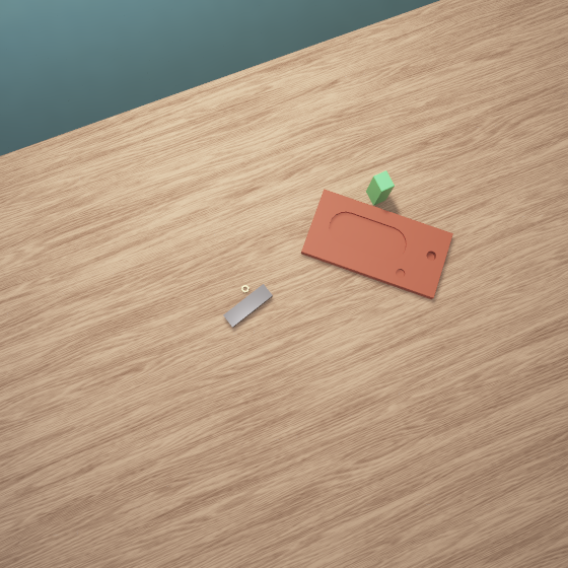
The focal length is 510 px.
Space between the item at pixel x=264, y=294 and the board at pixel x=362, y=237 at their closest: 7.1 cm
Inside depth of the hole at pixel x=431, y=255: 0.9 cm
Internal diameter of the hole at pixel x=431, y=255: 1.4 cm
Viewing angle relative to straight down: 11°
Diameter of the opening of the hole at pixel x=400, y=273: 1.3 cm
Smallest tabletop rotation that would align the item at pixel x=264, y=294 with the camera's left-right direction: 39°
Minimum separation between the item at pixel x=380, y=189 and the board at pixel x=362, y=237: 0.5 cm
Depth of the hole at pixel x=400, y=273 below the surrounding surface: 0.4 cm
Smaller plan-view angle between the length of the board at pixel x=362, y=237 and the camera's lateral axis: 20°
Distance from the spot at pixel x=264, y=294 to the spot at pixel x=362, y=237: 16.3 cm
